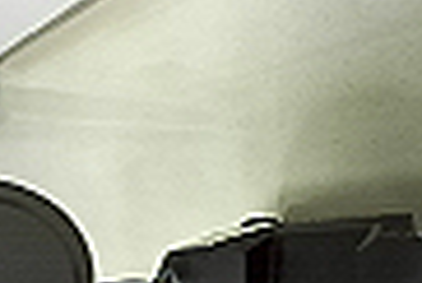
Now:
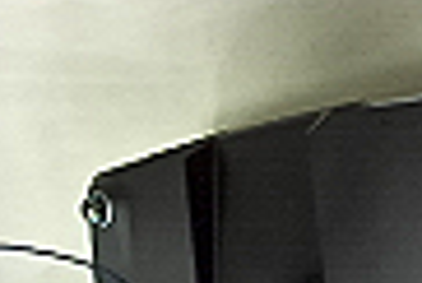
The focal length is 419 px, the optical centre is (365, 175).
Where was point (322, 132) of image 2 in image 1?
[371, 251]
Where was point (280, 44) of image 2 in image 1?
[344, 134]
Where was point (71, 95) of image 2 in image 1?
[159, 156]
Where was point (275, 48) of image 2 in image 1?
[339, 138]
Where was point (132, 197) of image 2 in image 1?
[197, 278]
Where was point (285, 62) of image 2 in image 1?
[347, 151]
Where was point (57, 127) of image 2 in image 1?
[144, 183]
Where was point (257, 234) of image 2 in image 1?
out of view
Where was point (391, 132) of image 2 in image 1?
out of view
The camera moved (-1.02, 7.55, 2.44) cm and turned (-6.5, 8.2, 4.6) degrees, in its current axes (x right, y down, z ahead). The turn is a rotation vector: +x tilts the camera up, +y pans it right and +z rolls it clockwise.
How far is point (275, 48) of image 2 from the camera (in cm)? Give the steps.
Same point in image 1: (339, 138)
Lens distortion: small
With the camera's turn undone = (339, 138) rotated by (6.5, -8.2, -4.6) degrees = (272, 93)
Parallax in y = 93 − 48 = 45 px
Pixels from centre = 93 − 175 = -82 px
Depth = (focal length × move down − pixels from centre × move ahead) ÷ parallax = (419 × 7.55 − (-82) × 2.44) ÷ 45 = (3163.45 − (-200.08)) ÷ 45 = 3363.53 ÷ 45 = 74.7 cm
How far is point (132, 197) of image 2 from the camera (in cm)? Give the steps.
Same point in image 1: (197, 278)
Lens distortion: small
With the camera's turn undone = (197, 278) rotated by (6.5, -8.2, -4.6) degrees = (135, 250)
Parallax in y = 250 − 197 = 53 px
Pixels from centre = 250 − 175 = 75 px
Depth = (focal length × move down − pixels from centre × move ahead) ÷ parallax = (419 × 7.55 − 75 × 2.44) ÷ 53 = (3163.45 − 183) ÷ 53 = 2980.45 ÷ 53 = 56.2 cm
